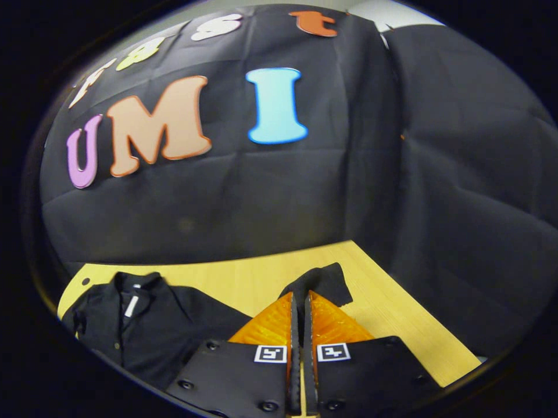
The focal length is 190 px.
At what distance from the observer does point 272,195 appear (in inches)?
20.78

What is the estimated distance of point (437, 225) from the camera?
0.54 meters

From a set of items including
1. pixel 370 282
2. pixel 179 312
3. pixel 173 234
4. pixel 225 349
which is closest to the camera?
pixel 225 349

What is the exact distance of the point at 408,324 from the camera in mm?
218

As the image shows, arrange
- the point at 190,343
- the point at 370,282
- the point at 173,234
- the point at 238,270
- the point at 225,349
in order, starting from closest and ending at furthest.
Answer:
the point at 225,349 < the point at 190,343 < the point at 370,282 < the point at 238,270 < the point at 173,234

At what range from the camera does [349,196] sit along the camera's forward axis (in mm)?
581

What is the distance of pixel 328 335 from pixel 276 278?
359 millimetres

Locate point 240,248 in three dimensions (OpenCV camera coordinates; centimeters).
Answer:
(-11.5, 13.0, 55.5)

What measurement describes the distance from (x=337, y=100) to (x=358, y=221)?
463 mm

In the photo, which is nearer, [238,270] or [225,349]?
[225,349]

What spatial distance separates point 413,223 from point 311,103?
64.4 cm

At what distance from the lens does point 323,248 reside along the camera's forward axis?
0.53 meters

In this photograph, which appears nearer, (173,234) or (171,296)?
(171,296)

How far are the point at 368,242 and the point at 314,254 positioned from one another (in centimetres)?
29.3

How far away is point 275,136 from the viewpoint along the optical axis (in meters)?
0.49

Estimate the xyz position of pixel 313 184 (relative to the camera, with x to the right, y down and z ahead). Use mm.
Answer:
(98, -82, 536)

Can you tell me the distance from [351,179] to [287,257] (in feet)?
1.10

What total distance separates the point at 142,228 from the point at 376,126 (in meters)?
0.85

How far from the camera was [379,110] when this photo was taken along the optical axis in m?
0.52

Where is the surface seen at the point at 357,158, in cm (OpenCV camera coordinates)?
(24.2, -18.6, 55.2)

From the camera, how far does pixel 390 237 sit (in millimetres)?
721

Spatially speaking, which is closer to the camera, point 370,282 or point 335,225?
point 370,282

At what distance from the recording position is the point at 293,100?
473mm
